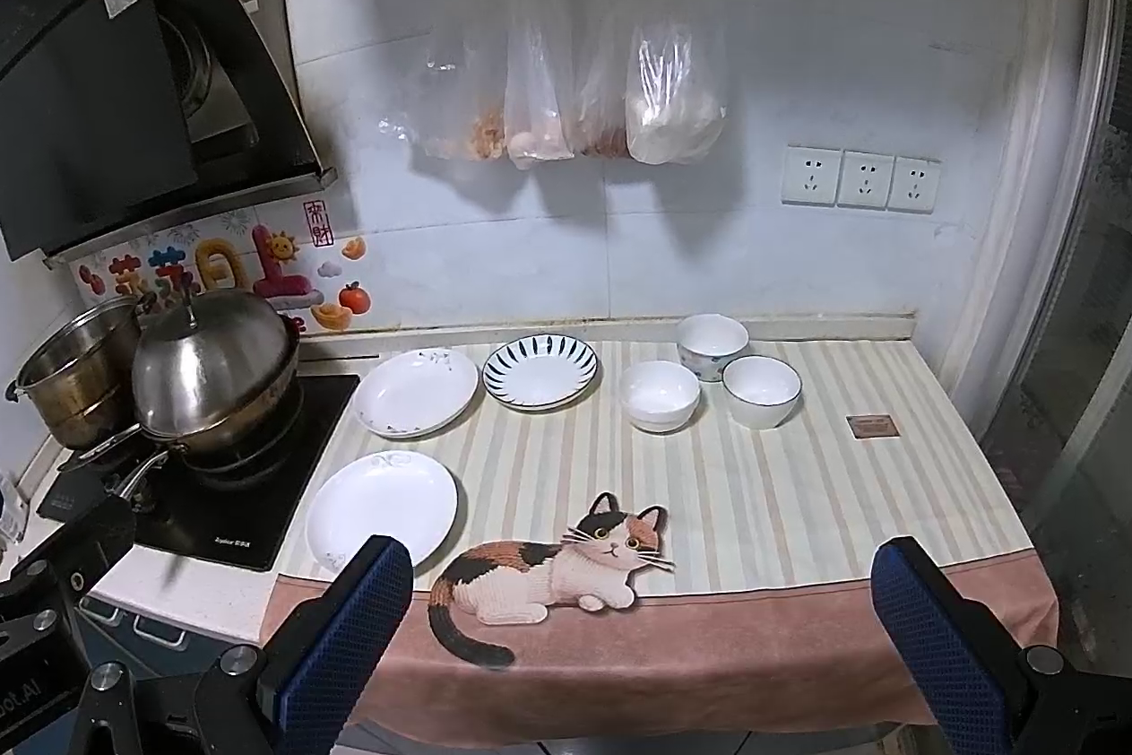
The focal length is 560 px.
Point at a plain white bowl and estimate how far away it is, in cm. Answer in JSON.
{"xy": [657, 393], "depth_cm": 80.4}
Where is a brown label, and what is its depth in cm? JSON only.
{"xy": [867, 425], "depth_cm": 76.8}
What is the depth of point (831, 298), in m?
0.898
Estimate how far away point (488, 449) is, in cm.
73.8
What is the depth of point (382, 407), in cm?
80.2
